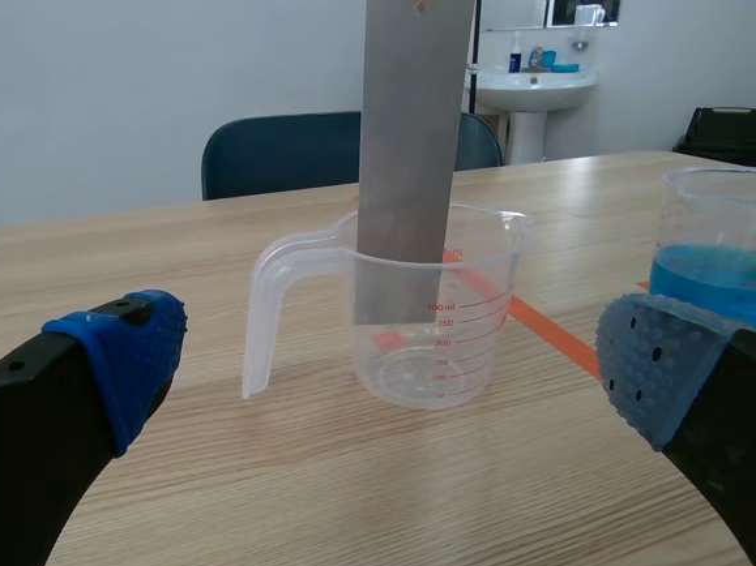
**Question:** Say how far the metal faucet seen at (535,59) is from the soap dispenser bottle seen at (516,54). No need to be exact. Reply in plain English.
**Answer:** Just about 4 inches.

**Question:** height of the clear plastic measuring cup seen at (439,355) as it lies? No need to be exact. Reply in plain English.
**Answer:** It stands 3 inches high.

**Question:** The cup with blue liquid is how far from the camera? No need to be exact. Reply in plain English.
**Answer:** 12 inches or so.

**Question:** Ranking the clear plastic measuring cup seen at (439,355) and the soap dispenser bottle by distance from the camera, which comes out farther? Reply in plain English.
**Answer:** The soap dispenser bottle, by depth.

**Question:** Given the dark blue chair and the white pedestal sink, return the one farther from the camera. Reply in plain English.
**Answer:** The white pedestal sink.

